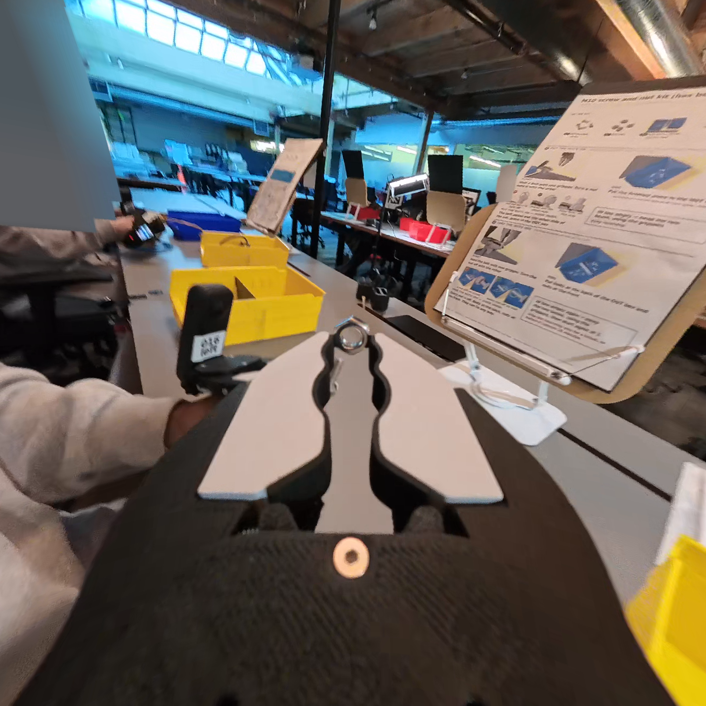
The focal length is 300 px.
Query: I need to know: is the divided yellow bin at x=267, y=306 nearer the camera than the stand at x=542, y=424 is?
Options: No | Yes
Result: No
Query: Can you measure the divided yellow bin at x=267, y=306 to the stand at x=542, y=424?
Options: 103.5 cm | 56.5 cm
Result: 56.5 cm
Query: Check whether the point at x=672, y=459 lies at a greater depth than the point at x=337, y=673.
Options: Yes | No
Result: Yes
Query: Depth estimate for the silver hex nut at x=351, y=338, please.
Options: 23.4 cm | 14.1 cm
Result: 14.1 cm
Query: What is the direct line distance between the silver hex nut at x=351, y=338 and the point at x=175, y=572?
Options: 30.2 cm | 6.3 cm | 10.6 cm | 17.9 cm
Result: 10.6 cm
